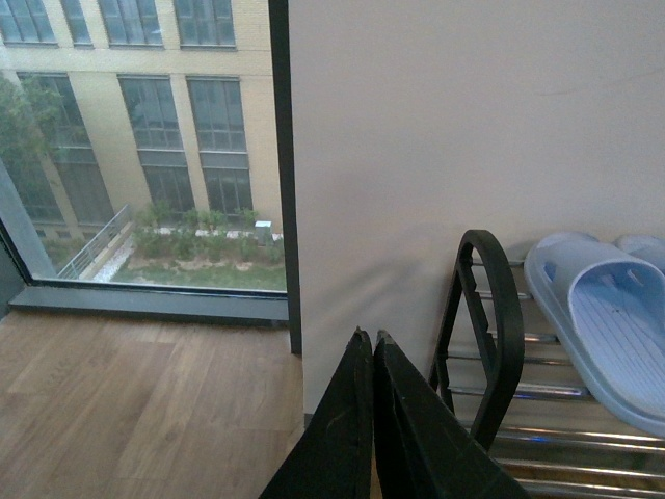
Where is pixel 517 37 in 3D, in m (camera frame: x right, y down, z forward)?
(0.171, -0.200, 0.378)

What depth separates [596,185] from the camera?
455 mm

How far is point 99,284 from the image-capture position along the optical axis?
1.181 metres

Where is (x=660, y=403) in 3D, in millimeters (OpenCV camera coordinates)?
(242, 110, 304)

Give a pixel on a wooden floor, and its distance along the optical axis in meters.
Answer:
[126,405], 0.897 meters

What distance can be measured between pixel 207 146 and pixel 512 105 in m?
0.655

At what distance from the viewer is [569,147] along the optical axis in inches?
17.03

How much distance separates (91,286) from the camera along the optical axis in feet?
3.896

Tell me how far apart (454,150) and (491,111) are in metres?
0.052

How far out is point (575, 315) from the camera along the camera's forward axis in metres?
0.385

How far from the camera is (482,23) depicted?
1.225ft

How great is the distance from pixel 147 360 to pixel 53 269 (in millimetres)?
421

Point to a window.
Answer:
(144,145)

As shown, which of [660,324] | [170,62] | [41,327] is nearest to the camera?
[660,324]

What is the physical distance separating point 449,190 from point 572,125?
5.38 inches

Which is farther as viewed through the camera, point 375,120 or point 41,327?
point 41,327

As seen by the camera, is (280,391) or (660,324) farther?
(280,391)

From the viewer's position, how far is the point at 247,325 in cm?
110.7

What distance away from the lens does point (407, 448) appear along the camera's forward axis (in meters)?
0.067
